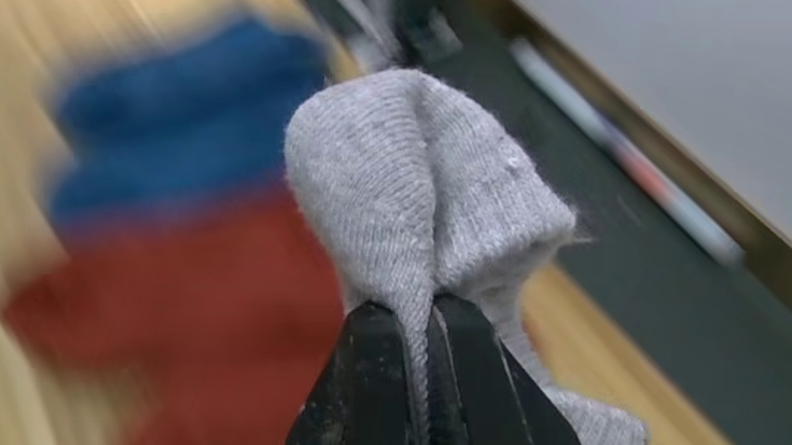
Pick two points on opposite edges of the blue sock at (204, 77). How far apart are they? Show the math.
True span ≈ 15.1 cm
Endpoints: (62, 130), (312, 37)
Span in pixels = sqrt((312 - 62)^2 + (130 - 37)^2) = 267 px
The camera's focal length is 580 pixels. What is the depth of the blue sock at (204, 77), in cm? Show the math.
Distance = focal length * true span / span in pixels = 580 * 15.1 / 267 = 32.8 cm
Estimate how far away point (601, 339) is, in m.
0.265
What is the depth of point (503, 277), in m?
0.098
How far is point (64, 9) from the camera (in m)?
0.377
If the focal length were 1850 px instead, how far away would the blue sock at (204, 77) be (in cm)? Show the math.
Distance = focal length * true span / span in pixels = 1850 * 15.1 / 267 = 104.6 cm
